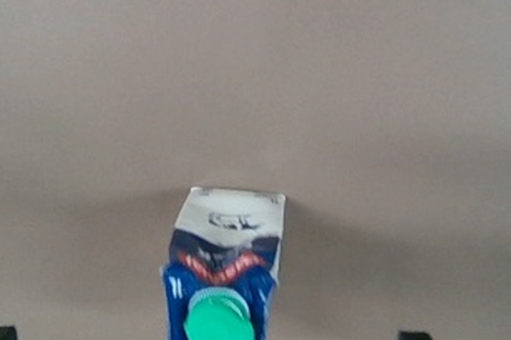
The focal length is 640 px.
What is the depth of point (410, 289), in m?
0.52
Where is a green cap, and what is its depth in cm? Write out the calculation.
Location: (221, 334)
Edge pixels: (184, 325), (253, 325)
Size in pixels = 253 − 184 = 69 px
Actual size ≈ 3.8 cm
Depth = focal length × actual size / size in pixels = 640 × 3.8 / 69 = 35.2 cm
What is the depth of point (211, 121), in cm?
50.3
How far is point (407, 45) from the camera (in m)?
0.49
